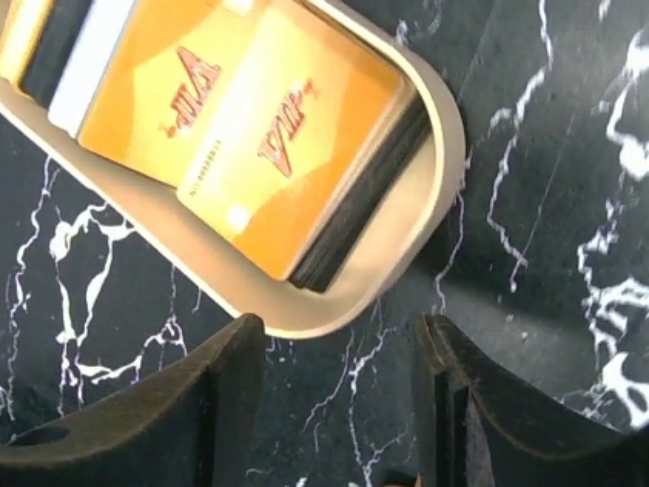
distance camera point 535,2
In centimeters, please. Tell me briefly. -> The z-distance from the camera to point 535,2 is 19.0 cm.
Which lies at the greater depth: point 438,333 or point 293,193? Tell me briefly. -> Between point 438,333 and point 293,193, the one lying at greater depth is point 293,193.
In this image, is point 71,62 over 10 cm away from the camera? -> yes
Along the viewing direction, how far away is point 514,295? In centimeters, please. Tell me briefly. -> Point 514,295 appears at a camera distance of 20.9 cm.
